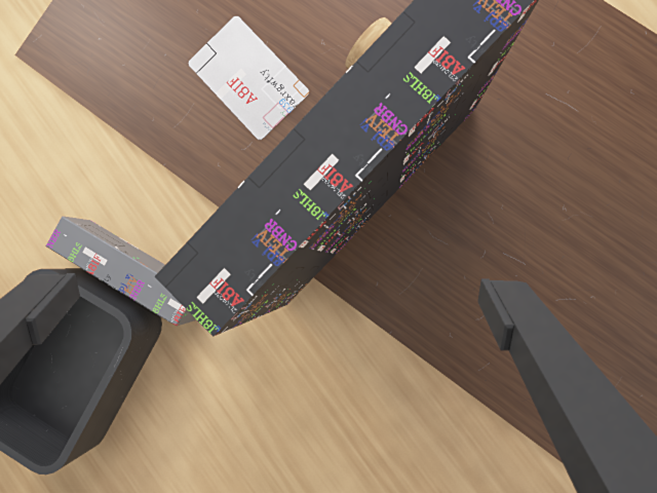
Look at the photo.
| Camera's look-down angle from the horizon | 84 degrees |
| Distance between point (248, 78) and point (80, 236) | 17.2 centimeters |
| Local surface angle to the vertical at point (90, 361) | 90 degrees |
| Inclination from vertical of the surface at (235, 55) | 90 degrees |
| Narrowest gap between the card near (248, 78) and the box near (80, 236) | 12.1 centimeters |
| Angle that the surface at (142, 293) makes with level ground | 0 degrees |
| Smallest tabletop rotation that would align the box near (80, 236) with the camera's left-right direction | 30 degrees |
